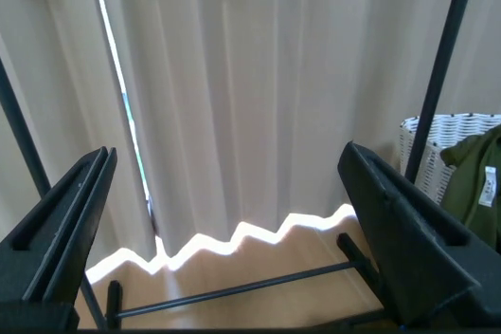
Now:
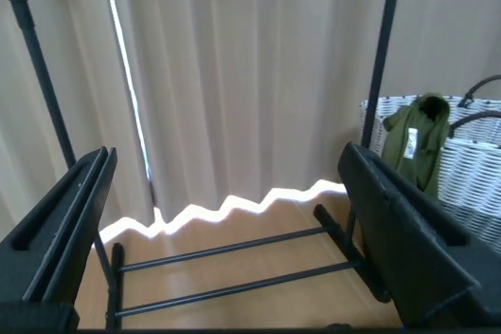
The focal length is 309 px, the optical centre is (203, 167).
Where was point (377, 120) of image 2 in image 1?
[429, 147]
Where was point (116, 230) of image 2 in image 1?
[113, 264]
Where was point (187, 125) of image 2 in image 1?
[194, 146]
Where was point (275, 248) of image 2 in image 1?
[295, 287]
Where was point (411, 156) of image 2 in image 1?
[489, 202]
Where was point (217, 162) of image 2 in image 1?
[228, 187]
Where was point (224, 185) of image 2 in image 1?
[235, 210]
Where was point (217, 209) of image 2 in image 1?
[227, 239]
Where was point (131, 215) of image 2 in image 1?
[129, 246]
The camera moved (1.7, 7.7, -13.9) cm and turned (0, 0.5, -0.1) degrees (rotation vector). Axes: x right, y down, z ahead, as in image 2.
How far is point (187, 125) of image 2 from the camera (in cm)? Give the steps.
Same point in image 1: (194, 146)
Lens distortion: small
With the camera's turn undone = (194, 146) rotated by (0, -0.5, 0.1) degrees = (191, 146)
Shift in y = 146 − 125 = 21 px
Pixels from centre = 146 − 167 = -21 px
Depth = (focal length × move down − pixels from centre × move ahead) / shift = (309 × 7.7 − (-21) × (-13.9)) / 21 = (2379.3 − 291.9) / 21 = 2087.4 / 21 = 99.4 cm
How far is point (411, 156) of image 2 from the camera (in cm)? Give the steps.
Same point in image 1: (489, 202)
Lens distortion: too large to triangulate
Estimated depth ≈ 59.5 cm
